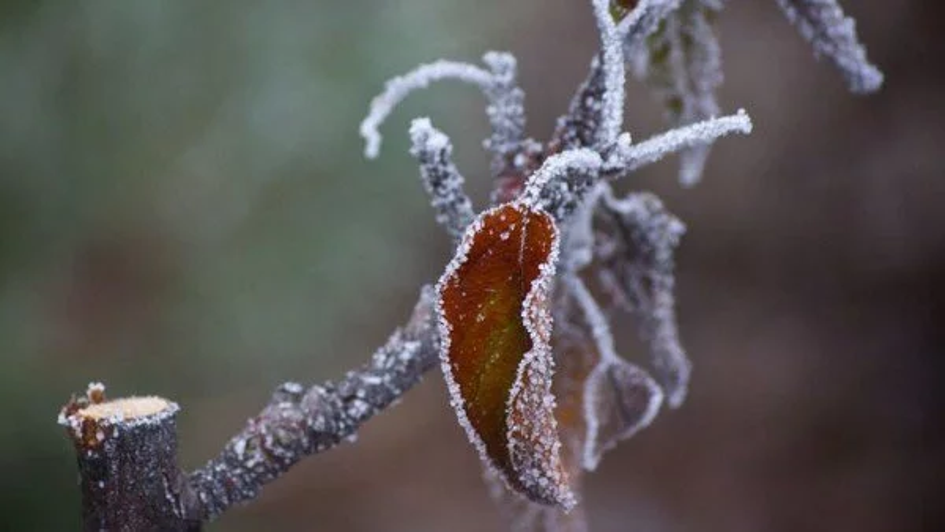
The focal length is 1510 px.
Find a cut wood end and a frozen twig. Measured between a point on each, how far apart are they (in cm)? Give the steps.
Cut wood end: pixel (112, 416), depth ≈ 19.4 cm
Frozen twig: pixel (315, 414), depth ≈ 21.0 cm
Difference across the image ≈ 2.4 cm
Depth difference = 21.0 - 19.4 = 1.6 cm
Straight-line distance = √(difference across the image² + depth difference²) = √(2.4² + 1.6²) = 2.9 cm
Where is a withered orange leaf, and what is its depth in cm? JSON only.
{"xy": [504, 347], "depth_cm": 17.7}
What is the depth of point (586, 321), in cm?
25.1
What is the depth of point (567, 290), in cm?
24.6
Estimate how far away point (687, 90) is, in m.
0.247
